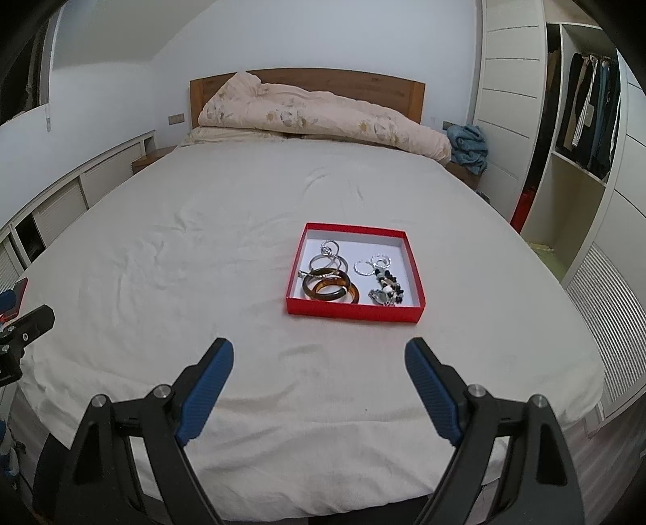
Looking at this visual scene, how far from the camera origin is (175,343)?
0.982 feet

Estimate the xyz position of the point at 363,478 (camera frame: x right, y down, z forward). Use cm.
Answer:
(4.5, 21.3, 18.8)

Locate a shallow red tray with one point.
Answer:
(354, 313)

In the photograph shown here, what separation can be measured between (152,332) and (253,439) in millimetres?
222

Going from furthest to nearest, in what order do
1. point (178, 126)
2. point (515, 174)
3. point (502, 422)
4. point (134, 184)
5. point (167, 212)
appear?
point (178, 126) → point (515, 174) → point (134, 184) → point (167, 212) → point (502, 422)

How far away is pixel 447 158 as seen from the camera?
1.273 metres

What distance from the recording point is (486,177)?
1438mm

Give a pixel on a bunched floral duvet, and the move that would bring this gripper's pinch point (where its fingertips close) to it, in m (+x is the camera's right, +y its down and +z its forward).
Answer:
(324,114), offset (0.022, -0.964, 1.119)

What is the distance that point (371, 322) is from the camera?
355 mm

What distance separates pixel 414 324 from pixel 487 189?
168.7 cm

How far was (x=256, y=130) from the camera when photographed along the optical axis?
133.2 cm

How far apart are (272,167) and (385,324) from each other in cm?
77.6

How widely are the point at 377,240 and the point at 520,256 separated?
45.4cm

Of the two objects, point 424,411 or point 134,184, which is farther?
point 134,184

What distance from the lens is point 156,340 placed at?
297mm

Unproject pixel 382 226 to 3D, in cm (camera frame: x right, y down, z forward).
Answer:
(14.9, -11.1, 57.3)

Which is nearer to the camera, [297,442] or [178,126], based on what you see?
[297,442]

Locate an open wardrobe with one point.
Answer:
[586, 120]

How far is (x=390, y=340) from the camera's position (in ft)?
1.084

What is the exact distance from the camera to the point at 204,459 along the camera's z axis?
0.620 feet
